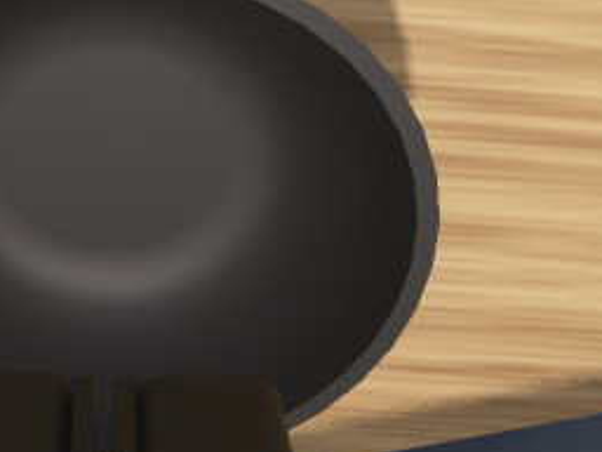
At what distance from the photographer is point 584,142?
0.816 feet

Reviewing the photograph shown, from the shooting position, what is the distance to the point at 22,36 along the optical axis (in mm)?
223

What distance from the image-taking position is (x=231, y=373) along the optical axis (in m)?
0.249

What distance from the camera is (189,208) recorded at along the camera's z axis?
244 millimetres

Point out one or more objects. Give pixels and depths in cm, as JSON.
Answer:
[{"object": "bowl", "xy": [114, 187], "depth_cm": 24.0}]

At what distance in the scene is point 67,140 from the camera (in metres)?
0.234
